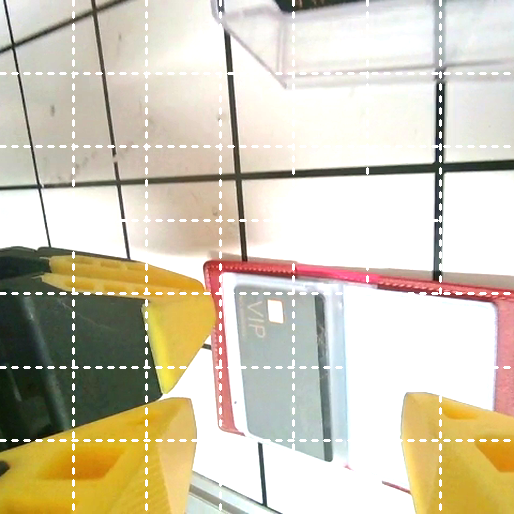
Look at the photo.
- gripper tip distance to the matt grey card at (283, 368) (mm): 124
